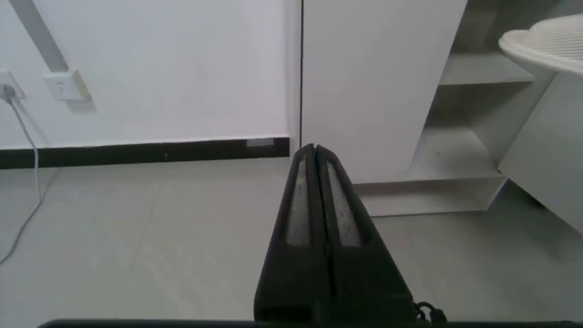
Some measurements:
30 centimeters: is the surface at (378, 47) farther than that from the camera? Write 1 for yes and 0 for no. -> 1
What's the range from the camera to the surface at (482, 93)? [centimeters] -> About 59.3 centimeters.
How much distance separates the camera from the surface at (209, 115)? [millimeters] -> Looks like 676 millimeters.
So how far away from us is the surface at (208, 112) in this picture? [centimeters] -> Around 67.2 centimeters.
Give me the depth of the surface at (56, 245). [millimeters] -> 585 millimeters or so.
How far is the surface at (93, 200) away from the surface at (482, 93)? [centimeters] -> 85.9 centimeters
